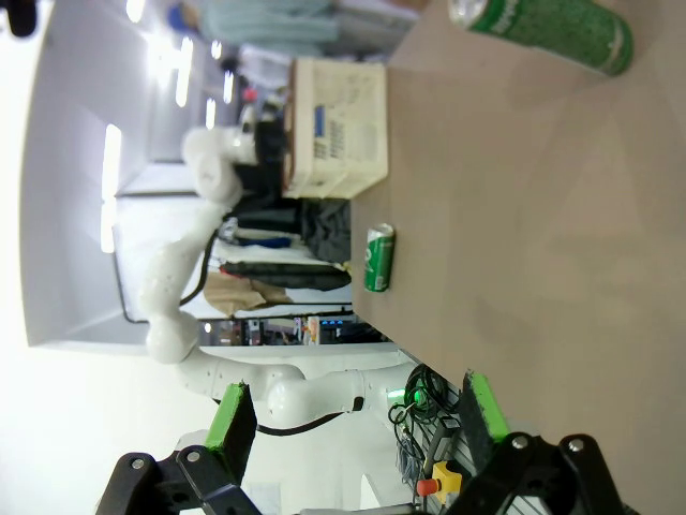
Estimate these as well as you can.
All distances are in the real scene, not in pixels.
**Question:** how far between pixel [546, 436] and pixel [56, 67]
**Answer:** about 2.87m

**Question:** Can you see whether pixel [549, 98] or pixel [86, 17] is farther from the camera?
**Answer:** pixel [86, 17]

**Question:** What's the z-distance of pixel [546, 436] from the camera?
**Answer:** about 0.31m

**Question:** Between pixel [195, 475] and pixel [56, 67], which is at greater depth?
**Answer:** pixel [56, 67]

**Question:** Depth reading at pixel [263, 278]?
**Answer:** about 2.01m

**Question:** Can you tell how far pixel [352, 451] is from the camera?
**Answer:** about 2.03m

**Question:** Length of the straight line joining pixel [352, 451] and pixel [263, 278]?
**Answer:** about 1.09m

